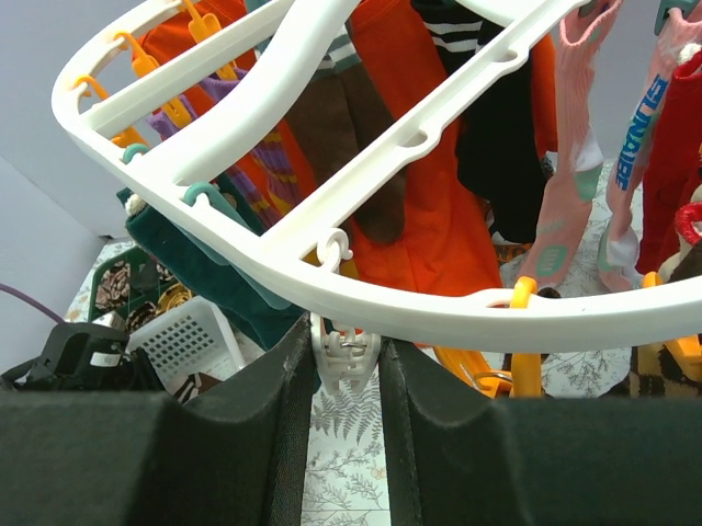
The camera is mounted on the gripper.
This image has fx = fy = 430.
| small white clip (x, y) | (349, 353) |
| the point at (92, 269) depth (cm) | 95.5 |
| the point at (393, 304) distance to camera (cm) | 10.3 |
